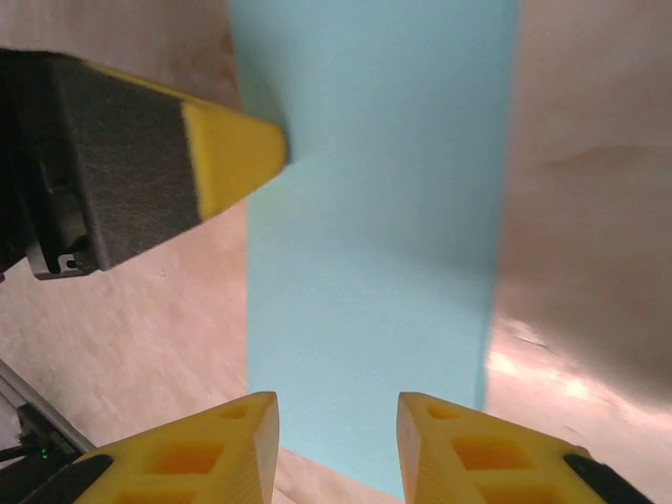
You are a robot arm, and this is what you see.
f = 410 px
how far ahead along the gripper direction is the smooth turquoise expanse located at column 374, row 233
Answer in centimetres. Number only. 5.6
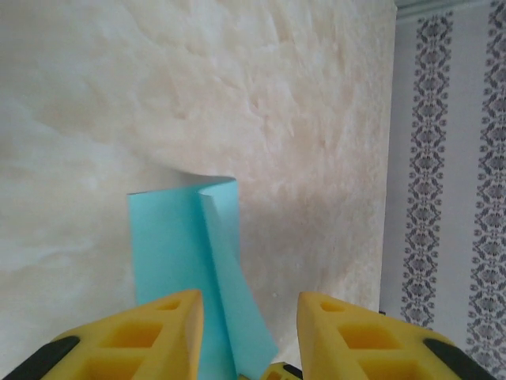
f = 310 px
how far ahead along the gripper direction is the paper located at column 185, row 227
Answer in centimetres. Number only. 10.6
